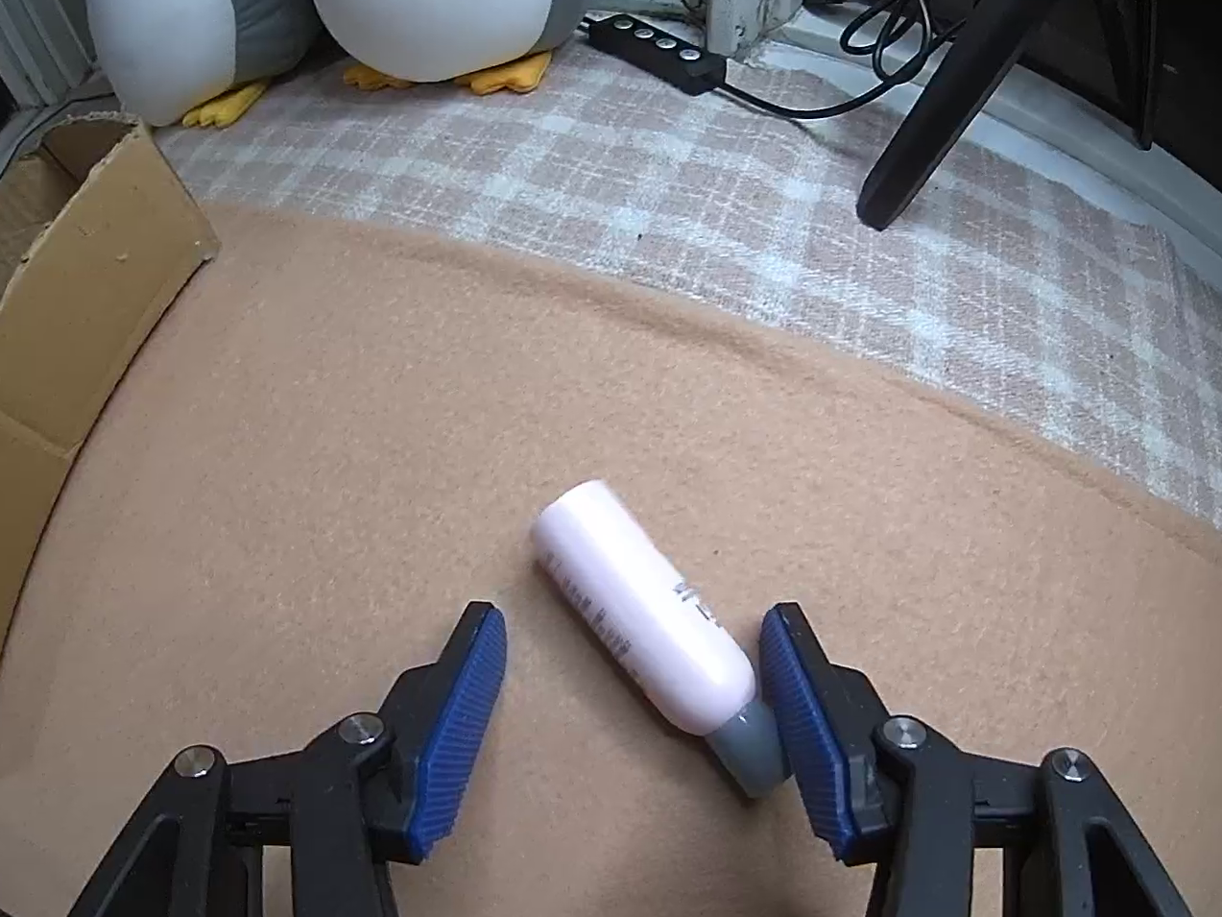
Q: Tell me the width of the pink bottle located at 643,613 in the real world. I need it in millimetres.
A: Approximately 20 millimetres
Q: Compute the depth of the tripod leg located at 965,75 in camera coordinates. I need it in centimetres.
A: Approximately 12.5 centimetres
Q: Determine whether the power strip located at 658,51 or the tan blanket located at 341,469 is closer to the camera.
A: The tan blanket
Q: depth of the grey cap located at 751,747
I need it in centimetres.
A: Approximately 10.1 centimetres
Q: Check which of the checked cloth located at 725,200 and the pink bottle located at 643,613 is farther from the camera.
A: The checked cloth
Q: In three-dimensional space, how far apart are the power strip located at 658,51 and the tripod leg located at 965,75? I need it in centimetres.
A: Approximately 13.0 centimetres
